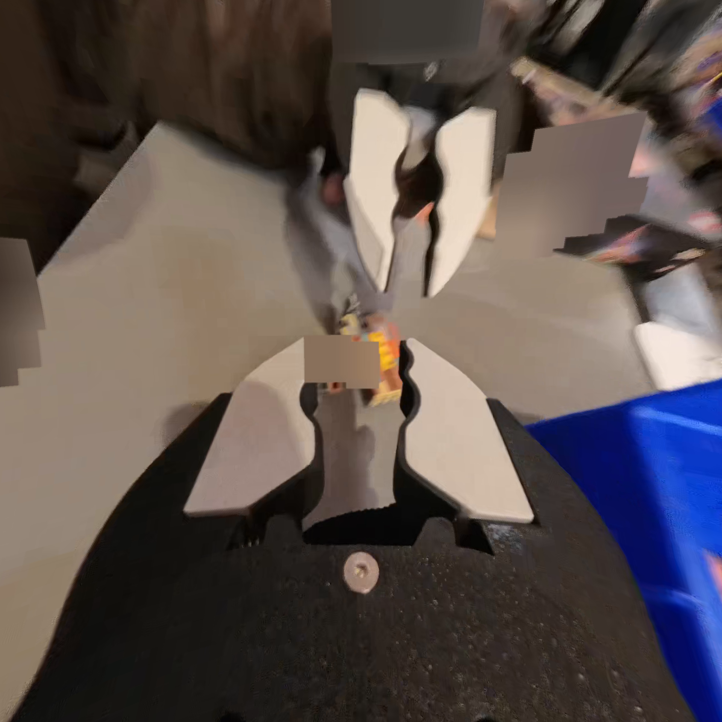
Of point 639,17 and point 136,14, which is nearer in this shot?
point 136,14

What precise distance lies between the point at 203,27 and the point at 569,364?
0.425 meters

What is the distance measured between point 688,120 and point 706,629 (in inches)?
97.99

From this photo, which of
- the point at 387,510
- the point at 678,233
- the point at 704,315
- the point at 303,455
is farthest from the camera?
the point at 704,315

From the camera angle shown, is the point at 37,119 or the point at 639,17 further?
the point at 639,17

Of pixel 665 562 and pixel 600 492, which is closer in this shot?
pixel 665 562

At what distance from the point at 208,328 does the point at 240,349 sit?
25 millimetres

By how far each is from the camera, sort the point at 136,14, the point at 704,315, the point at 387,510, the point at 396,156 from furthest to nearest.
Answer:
the point at 704,315 → the point at 136,14 → the point at 387,510 → the point at 396,156

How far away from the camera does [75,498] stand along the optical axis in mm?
151

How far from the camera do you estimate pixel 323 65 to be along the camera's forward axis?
0.723ft

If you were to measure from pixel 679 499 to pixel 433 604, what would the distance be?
4.63 inches

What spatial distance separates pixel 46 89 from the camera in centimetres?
20.5

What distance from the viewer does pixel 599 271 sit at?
0.407m

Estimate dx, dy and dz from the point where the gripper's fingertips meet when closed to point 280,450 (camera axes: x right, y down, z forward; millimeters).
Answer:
(-20, 31, -69)

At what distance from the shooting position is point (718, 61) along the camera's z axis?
1.722m

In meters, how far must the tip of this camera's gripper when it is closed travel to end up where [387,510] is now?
0.119

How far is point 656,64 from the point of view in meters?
1.338

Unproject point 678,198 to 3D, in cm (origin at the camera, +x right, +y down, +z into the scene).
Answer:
(41.7, -21.3, 39.8)

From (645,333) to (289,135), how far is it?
0.460 metres

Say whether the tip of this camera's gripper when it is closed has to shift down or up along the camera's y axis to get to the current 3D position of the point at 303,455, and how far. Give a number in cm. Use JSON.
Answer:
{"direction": "down", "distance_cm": 3.2}

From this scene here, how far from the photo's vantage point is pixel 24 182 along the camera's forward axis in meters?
0.194

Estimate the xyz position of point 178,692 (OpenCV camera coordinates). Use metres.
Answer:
(-0.023, 0.042, 0.038)

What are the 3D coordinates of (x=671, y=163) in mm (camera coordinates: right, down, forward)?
(460, -293, 449)

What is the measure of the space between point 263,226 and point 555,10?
4.838m

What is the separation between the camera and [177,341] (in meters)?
0.197

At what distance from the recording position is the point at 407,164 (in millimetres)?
182

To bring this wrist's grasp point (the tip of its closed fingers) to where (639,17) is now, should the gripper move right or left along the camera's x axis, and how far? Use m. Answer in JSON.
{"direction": "right", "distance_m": 1.272}
